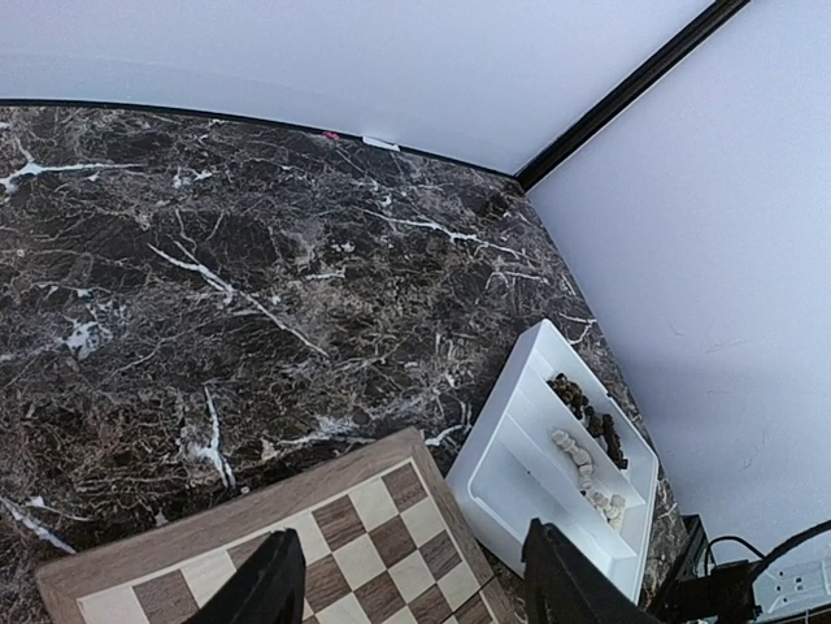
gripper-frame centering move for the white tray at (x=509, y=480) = right by 9.8 centimeters and down by 22.2 centimeters
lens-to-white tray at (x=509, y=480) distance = 40.2 centimeters
